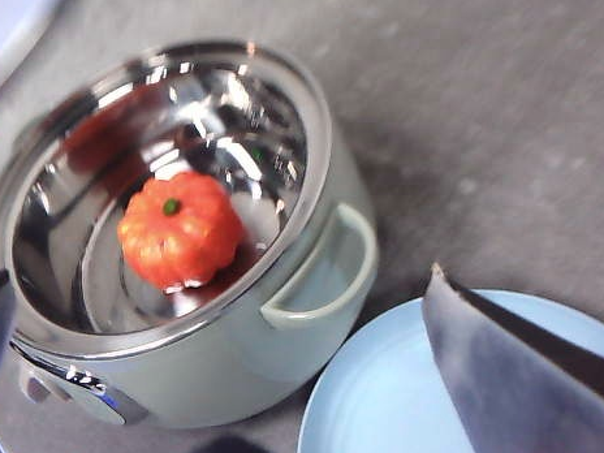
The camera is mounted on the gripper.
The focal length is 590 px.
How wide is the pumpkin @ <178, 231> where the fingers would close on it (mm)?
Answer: 78 mm
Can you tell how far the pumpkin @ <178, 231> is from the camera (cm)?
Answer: 36.4 cm
